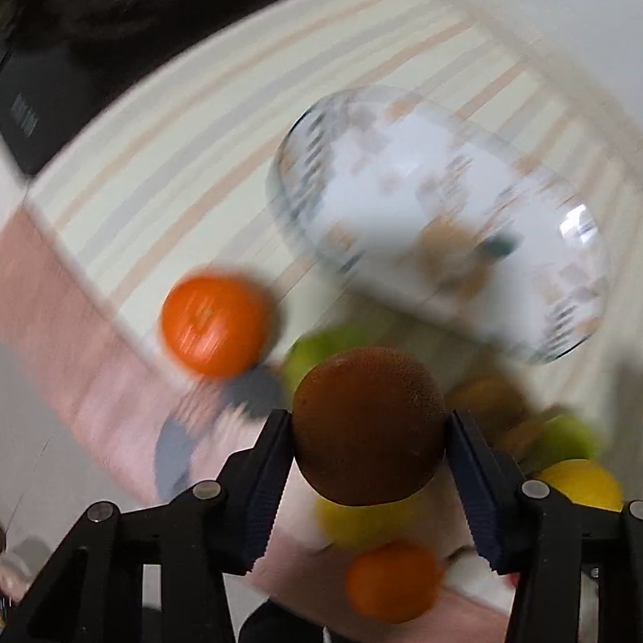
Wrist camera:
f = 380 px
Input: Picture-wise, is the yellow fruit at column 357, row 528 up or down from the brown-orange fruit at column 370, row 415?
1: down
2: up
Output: 1: down
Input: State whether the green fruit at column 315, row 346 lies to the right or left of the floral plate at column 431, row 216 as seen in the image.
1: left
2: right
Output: 1: left
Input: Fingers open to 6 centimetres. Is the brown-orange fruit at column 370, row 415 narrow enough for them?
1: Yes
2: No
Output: 1: Yes
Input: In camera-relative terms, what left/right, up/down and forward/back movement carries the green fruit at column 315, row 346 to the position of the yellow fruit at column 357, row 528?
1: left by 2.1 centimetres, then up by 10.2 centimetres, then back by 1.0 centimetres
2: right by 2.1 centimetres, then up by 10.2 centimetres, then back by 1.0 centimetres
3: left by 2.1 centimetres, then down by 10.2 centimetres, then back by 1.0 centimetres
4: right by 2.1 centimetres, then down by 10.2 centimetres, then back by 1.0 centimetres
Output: 4: right by 2.1 centimetres, then down by 10.2 centimetres, then back by 1.0 centimetres
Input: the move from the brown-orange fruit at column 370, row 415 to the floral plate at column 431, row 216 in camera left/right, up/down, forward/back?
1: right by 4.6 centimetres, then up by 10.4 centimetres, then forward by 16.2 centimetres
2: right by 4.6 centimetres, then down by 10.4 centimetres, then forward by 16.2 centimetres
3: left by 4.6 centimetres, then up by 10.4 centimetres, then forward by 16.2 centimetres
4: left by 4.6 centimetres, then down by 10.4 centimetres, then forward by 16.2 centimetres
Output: 1: right by 4.6 centimetres, then up by 10.4 centimetres, then forward by 16.2 centimetres
